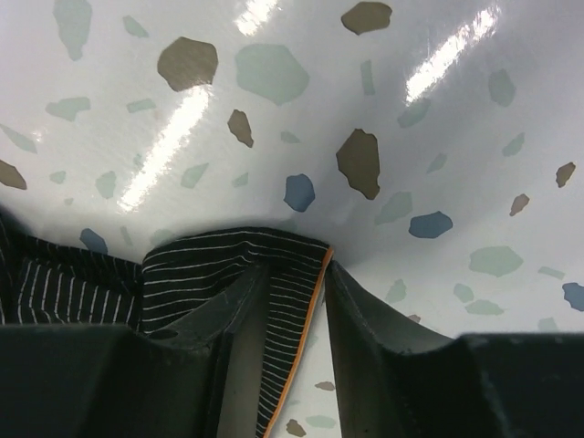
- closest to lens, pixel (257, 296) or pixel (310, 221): pixel (257, 296)
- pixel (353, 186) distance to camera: 132 millimetres
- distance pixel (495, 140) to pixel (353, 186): 49 millimetres
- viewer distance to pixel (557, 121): 111 millimetres
